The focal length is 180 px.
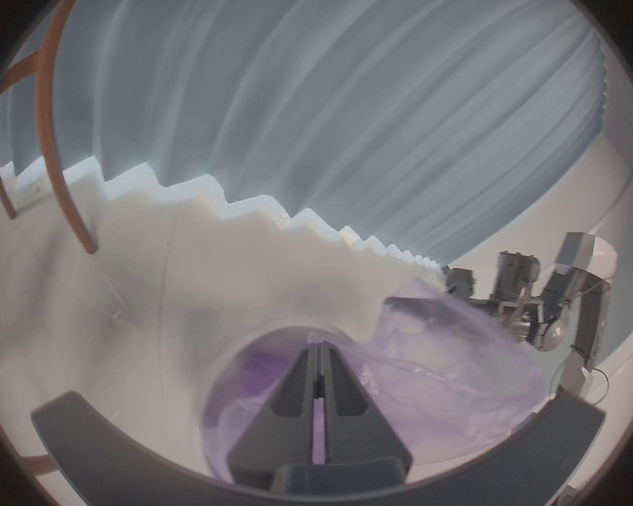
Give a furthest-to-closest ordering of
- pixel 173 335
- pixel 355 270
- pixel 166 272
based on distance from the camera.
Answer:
pixel 355 270 > pixel 166 272 > pixel 173 335

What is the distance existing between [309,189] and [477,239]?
161.0 centimetres

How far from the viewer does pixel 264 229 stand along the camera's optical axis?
56.0 centimetres

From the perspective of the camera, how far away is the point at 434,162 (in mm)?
548

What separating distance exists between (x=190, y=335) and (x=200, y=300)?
78mm

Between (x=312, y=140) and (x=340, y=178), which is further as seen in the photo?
(x=340, y=178)

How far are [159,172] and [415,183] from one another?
823mm

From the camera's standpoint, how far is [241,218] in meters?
0.525

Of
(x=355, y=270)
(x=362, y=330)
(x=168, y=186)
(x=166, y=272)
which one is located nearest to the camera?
(x=166, y=272)

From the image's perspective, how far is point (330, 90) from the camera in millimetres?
340

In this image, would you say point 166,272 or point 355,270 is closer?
point 166,272

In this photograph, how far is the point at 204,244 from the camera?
16.11 inches

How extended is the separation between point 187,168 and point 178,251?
22.7 cm

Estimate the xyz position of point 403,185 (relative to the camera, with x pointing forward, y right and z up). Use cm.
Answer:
(63.3, 34.1, 26.2)

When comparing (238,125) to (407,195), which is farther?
(407,195)

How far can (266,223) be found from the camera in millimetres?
579

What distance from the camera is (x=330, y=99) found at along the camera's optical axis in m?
0.364

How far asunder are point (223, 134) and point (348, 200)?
45.3 cm

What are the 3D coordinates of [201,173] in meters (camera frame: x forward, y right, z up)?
(0.445, -0.340, 0.235)

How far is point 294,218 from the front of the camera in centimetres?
67.6

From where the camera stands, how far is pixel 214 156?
0.401 metres

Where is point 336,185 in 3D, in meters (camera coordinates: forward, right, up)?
(0.613, 0.072, 0.242)

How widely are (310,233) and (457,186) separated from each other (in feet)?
2.331
